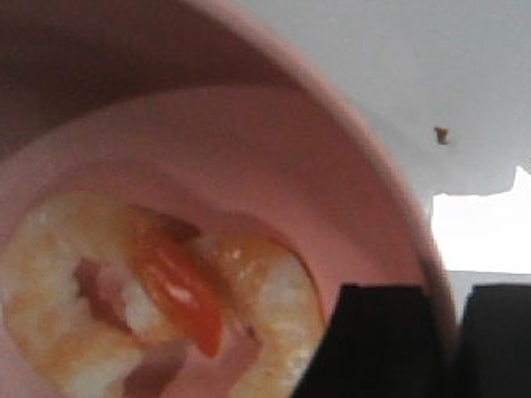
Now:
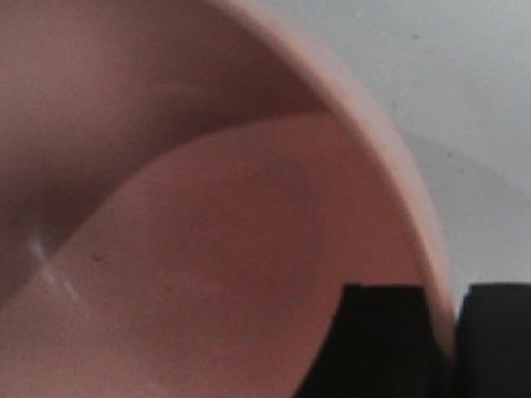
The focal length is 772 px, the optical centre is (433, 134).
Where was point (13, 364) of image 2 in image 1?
out of view
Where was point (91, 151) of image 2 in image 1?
out of view
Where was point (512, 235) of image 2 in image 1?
hidden
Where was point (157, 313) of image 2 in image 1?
out of view
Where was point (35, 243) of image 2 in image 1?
out of view
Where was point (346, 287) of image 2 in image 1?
on the gripper
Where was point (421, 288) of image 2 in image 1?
on the gripper
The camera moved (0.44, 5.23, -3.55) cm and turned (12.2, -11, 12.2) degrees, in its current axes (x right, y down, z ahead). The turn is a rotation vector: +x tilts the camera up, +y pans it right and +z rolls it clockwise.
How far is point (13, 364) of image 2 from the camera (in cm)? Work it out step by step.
Same point in image 1: out of view, so can't triangulate
Estimated depth: about 15.6 cm
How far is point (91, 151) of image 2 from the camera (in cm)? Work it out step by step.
Same point in image 1: out of view, so can't triangulate
Estimated depth: about 16.0 cm
